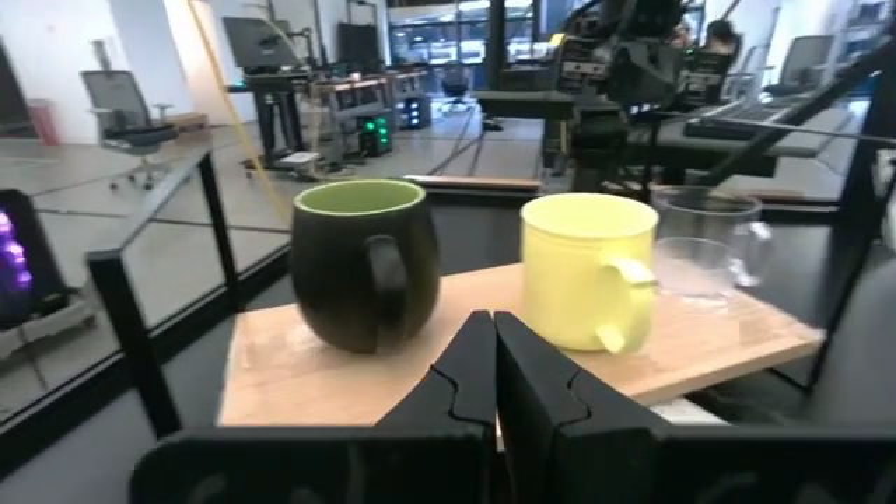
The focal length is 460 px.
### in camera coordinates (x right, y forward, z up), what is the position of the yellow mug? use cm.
[8.5, 27.9, -1.5]

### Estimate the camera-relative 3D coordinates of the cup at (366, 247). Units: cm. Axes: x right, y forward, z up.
[-5.1, 27.0, 0.6]

